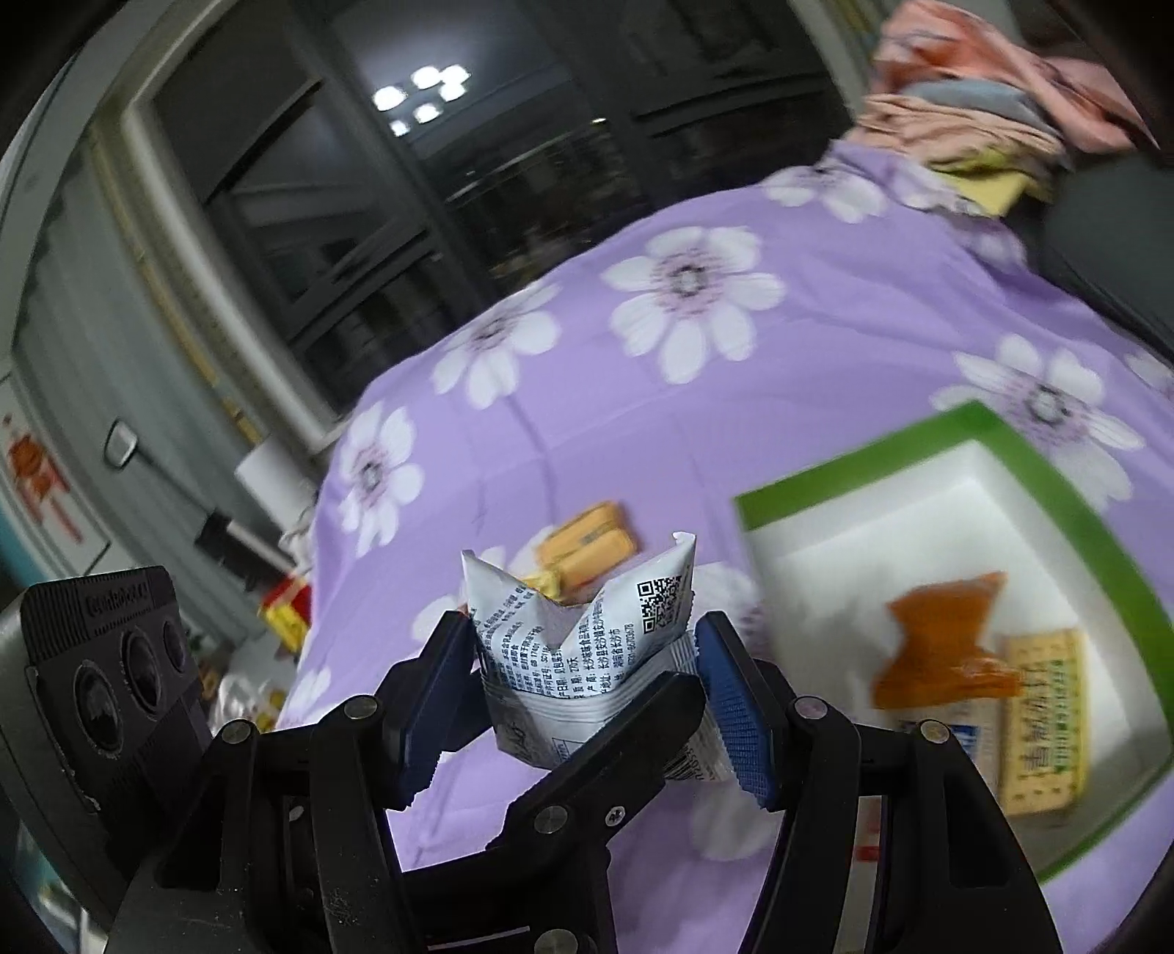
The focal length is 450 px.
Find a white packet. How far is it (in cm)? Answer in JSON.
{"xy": [560, 671], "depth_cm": 10.4}
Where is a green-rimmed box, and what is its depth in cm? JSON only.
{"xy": [947, 498], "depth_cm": 25.5}
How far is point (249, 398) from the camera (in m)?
1.108
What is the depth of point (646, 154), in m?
0.912
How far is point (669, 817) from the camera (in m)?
0.209
